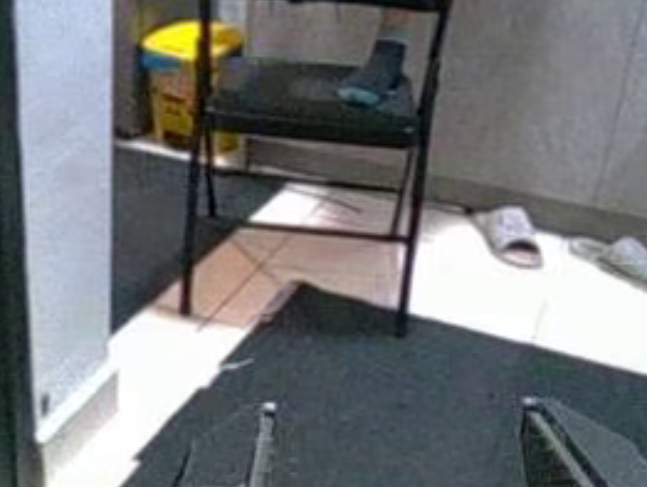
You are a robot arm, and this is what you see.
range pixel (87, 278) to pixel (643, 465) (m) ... 1.21
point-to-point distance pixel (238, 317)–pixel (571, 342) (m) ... 0.57
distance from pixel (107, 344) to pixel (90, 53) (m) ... 0.40
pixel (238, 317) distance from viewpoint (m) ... 1.66
